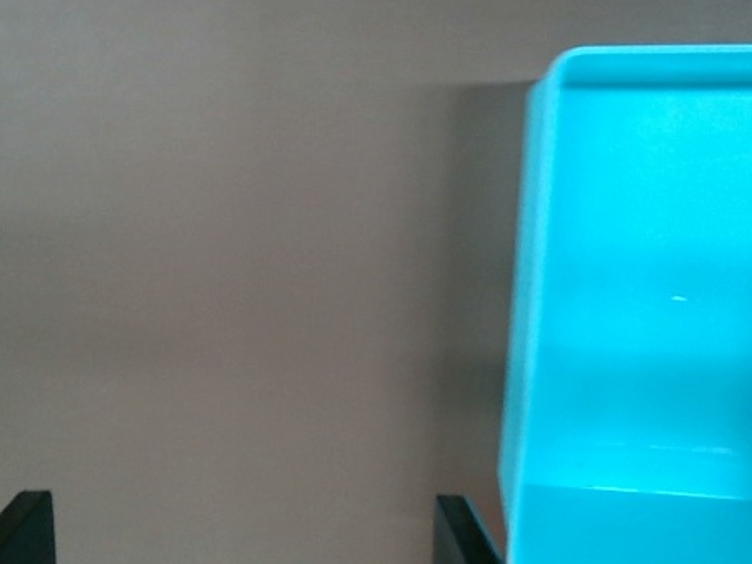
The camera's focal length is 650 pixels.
lateral delta fingertips to the blue bin at pixel x=662, y=442
Use m. Reply in plain English. I'd say 0.287 meters to the right.
